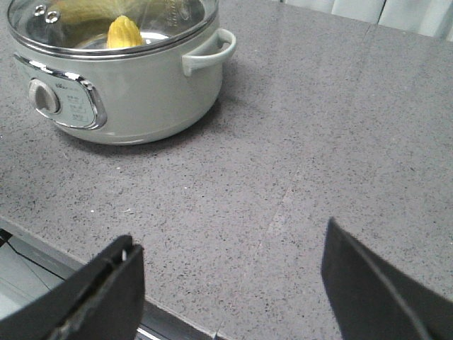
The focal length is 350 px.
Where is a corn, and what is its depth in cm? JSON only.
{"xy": [123, 35], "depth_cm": 45.4}
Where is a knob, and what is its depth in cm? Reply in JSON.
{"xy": [43, 97], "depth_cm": 36.9}
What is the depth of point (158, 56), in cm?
34.7
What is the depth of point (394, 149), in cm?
44.7
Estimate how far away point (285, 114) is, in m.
0.490
